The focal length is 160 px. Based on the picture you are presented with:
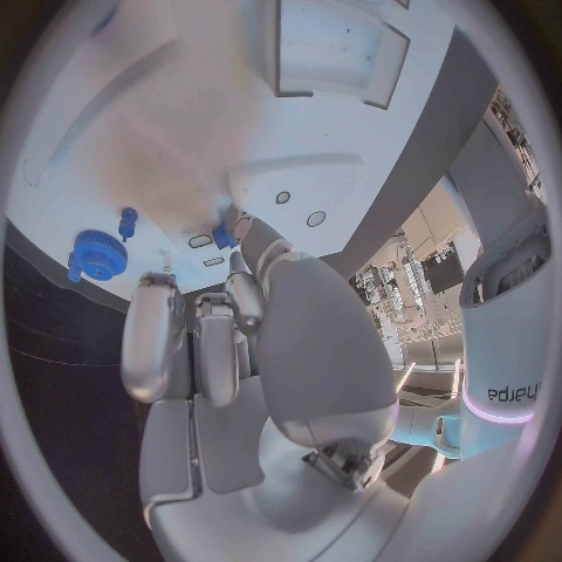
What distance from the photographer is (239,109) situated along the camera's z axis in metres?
0.07

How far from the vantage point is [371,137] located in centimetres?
9.5

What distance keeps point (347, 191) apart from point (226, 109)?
0.12 metres

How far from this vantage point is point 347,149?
0.10m

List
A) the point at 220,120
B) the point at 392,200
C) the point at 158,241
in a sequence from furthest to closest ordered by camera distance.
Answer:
the point at 392,200 → the point at 158,241 → the point at 220,120

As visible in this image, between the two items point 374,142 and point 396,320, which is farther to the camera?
point 396,320

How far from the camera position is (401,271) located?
84.77 inches

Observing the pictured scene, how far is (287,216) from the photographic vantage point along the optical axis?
0.486ft

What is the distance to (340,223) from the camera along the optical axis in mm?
185

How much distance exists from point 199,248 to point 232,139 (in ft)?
0.32

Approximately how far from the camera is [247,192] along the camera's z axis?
0.371 feet

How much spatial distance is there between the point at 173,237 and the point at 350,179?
169 mm

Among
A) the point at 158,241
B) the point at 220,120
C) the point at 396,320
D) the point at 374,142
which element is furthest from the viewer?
the point at 396,320

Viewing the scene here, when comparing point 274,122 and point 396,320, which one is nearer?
point 274,122

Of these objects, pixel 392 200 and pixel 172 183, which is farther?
pixel 392 200

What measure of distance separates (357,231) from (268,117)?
204 mm

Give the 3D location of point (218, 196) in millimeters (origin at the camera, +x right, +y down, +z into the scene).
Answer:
(-45, -53, 112)

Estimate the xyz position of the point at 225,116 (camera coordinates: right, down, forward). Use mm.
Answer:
(-29, -76, 69)

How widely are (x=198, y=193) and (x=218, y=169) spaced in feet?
0.07

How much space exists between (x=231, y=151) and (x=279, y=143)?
33 mm

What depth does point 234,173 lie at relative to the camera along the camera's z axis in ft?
0.33

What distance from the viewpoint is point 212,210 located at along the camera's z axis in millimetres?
119

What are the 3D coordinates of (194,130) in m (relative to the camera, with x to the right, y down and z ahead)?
(-0.048, -0.071, 0.069)
